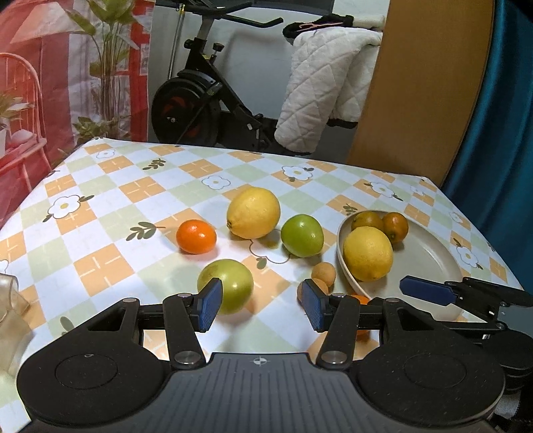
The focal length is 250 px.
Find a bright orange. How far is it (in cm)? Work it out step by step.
Pixel: (195, 235)
Endpoints: (176, 236), (216, 236)
Size in the image = 216 - 176 = 40 px
Physical size ~ 4.1 cm
Distance = focal length * physical size / size in the image = 250 * 4.1 / 40 = 25.6 cm
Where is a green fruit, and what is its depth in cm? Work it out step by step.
Pixel: (236, 277)
Endpoints: (208, 264), (245, 303)
Size in the image = sqrt((245 - 208)**2 + (303 - 264)**2) = 54 px
Physical size ~ 4.3 cm
Distance = focal length * physical size / size in the image = 250 * 4.3 / 54 = 19.9 cm
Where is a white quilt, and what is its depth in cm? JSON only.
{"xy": [333, 60], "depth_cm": 64.2}
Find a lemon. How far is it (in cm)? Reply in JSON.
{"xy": [367, 250], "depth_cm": 23.3}
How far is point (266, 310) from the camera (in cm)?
22.0
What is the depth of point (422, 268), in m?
0.283
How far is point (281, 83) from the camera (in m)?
1.175
